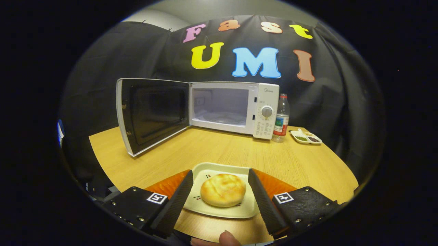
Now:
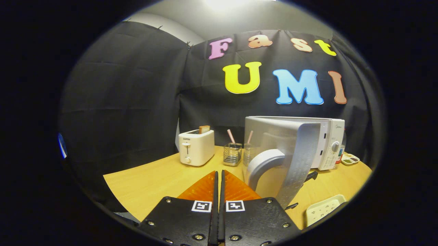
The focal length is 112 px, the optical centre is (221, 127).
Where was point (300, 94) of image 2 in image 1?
[256, 68]
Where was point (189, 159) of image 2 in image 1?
hidden
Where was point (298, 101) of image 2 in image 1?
[253, 74]
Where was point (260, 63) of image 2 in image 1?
[222, 43]
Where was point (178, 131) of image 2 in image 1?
hidden
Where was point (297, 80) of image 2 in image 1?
[255, 56]
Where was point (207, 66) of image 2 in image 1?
[180, 48]
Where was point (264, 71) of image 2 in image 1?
[226, 50]
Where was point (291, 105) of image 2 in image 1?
[246, 77]
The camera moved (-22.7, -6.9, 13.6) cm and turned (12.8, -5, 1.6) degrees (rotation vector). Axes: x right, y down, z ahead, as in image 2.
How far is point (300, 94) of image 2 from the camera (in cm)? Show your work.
Same point in image 1: (256, 68)
Lens distortion: too large to triangulate
Depth by eye ≈ 56.1 cm
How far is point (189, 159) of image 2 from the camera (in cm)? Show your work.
Same point in image 1: hidden, so can't triangulate
Depth by eye ≈ 45.7 cm
